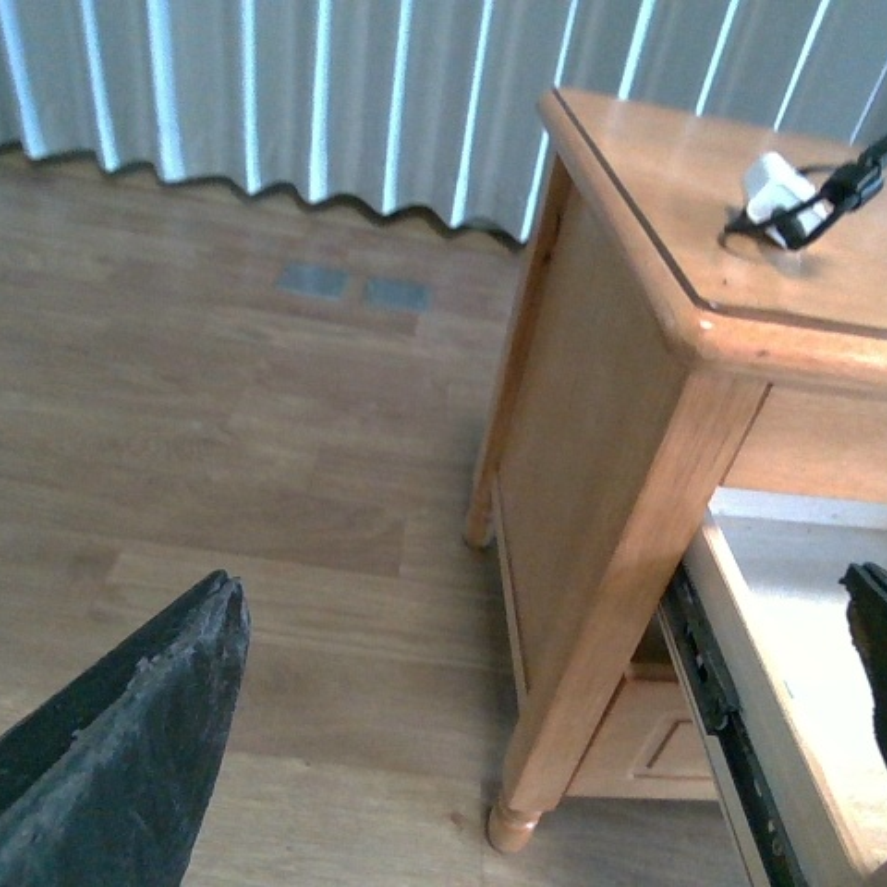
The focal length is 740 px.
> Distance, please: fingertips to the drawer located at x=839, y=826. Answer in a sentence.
The separation between the fingertips and the drawer located at x=839, y=826 measures 0.230 meters.
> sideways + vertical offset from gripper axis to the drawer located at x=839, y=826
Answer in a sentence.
The alignment correction needed for the drawer located at x=839, y=826 in the end effector's frame is 0.122 meters right and 0.178 meters down.
